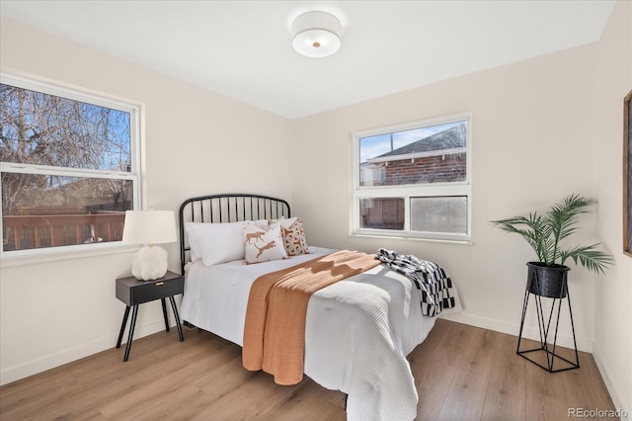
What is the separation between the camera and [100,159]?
2480 mm

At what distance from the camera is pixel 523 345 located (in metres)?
2.44

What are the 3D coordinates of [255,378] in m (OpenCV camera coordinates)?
(-0.42, 1.16, 2.03)

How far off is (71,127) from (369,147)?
2.93 m

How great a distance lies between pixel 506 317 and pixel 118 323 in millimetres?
3426

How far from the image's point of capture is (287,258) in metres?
2.85

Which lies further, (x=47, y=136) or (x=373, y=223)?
(x=373, y=223)

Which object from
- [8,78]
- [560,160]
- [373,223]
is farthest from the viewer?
[373,223]

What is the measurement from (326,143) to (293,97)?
752mm

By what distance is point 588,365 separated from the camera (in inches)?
83.8

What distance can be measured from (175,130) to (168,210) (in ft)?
2.75

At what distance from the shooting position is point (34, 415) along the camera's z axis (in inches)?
66.0

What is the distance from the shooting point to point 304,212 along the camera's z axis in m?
4.14

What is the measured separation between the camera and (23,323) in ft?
6.68

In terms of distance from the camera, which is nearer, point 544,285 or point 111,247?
point 544,285

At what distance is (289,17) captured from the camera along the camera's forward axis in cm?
199

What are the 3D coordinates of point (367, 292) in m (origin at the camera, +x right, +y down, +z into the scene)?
(0.33, 0.51, 1.84)

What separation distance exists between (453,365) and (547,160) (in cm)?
184

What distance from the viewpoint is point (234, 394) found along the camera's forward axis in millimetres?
1849

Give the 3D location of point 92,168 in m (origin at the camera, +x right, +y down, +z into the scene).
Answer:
(-1.86, -0.35, 2.43)

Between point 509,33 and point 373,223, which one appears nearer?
point 509,33

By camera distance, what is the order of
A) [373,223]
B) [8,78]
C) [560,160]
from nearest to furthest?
[8,78] < [560,160] < [373,223]

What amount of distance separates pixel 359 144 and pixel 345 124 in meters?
0.32
